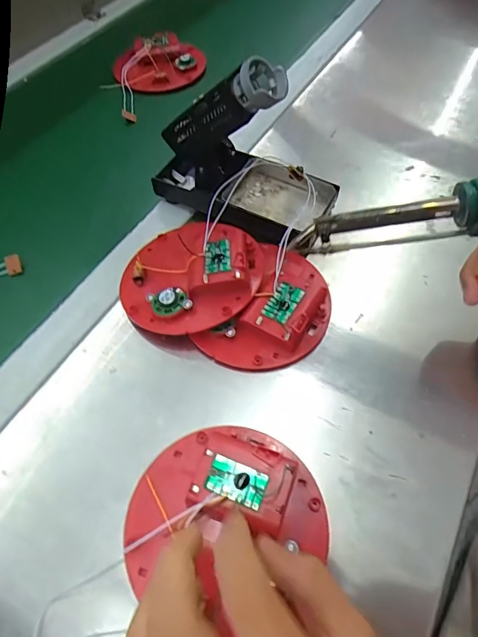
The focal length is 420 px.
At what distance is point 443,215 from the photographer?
10.01 inches

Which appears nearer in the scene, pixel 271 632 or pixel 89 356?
pixel 271 632

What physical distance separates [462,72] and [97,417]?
154.8 centimetres

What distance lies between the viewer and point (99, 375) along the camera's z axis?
1.063 ft

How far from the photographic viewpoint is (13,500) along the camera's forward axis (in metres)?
0.277

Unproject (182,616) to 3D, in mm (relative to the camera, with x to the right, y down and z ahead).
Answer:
(-21, 114, 161)

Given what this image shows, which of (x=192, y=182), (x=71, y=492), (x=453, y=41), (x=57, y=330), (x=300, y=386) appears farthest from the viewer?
(x=453, y=41)

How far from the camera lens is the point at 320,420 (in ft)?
0.985

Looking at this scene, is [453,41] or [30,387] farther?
[453,41]

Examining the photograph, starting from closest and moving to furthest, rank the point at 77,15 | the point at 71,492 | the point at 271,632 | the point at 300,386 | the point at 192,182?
1. the point at 271,632
2. the point at 71,492
3. the point at 300,386
4. the point at 192,182
5. the point at 77,15

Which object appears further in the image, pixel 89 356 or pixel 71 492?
pixel 89 356

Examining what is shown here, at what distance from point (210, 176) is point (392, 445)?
0.294m

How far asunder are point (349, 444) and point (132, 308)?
0.639 feet

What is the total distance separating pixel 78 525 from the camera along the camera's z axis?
0.884 ft

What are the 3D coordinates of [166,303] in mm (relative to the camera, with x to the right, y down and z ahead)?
(-57, -11, 331)

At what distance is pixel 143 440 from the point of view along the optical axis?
29.5cm

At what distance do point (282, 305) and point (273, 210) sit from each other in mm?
121

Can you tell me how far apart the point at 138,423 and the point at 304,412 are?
119 millimetres

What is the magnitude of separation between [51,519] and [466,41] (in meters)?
1.412

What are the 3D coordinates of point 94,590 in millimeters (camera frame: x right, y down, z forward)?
(-86, 162, 251)

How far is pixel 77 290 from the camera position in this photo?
36.9 centimetres

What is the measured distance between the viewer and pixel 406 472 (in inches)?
11.12

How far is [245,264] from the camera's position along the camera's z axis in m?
0.333
